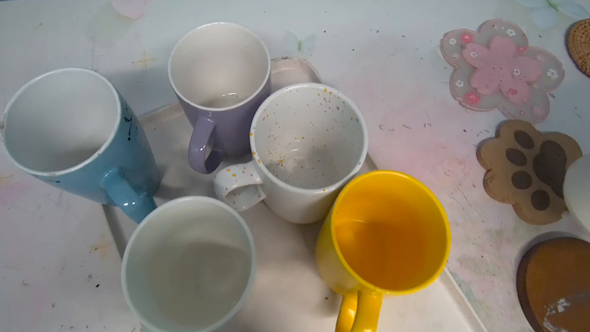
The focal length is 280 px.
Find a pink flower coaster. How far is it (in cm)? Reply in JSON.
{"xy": [505, 76], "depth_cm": 35.7}
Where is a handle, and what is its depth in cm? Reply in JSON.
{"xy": [358, 313], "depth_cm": 18.8}
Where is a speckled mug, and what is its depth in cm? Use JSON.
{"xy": [309, 133], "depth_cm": 28.3}
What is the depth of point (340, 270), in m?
0.195
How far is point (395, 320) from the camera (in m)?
0.267
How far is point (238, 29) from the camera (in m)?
0.250
